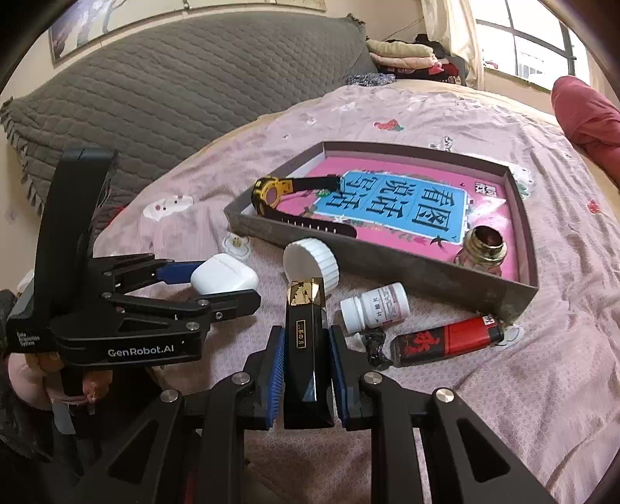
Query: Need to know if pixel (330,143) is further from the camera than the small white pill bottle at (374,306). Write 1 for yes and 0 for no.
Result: 1
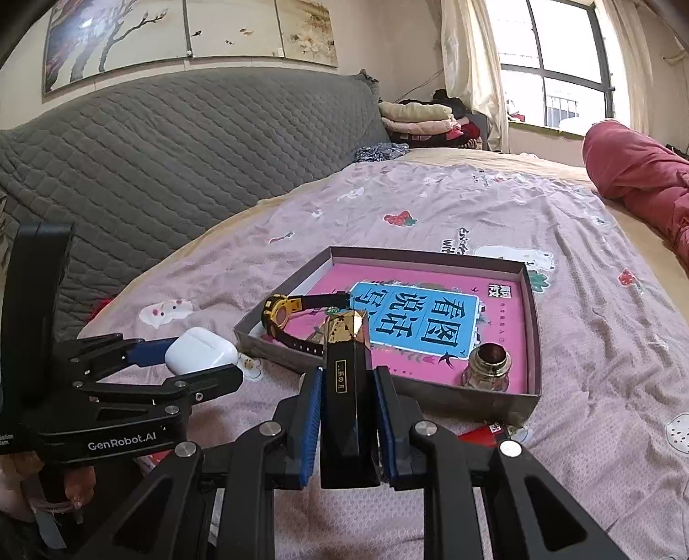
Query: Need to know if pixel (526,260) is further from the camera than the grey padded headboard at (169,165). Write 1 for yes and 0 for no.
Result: 0
